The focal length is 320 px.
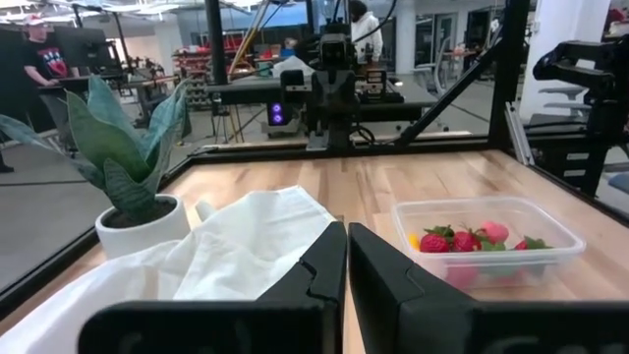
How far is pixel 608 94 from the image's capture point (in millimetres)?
686

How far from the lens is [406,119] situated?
3.260ft

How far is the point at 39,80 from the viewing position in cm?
332.0

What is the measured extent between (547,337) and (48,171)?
14.684ft

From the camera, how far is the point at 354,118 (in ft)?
2.425

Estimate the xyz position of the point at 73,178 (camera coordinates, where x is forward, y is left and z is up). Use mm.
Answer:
(3182, 2467, 18)

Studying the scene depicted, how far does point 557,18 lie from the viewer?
3214 millimetres

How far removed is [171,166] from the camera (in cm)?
72.4

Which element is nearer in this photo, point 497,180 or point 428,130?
point 497,180

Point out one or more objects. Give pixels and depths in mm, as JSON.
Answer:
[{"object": "container", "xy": [487, 241], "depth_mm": 363}]

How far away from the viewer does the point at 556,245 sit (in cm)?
33.8

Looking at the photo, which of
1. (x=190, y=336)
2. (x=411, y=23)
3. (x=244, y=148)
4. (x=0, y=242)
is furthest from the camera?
(x=411, y=23)

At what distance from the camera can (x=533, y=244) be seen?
0.350 metres

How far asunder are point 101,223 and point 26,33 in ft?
13.805

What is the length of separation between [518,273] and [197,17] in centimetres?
488.5

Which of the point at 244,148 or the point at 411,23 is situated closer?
the point at 244,148

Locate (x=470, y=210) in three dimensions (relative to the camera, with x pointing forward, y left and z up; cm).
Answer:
(41.7, -20.1, -4.0)

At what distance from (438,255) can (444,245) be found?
0.046m
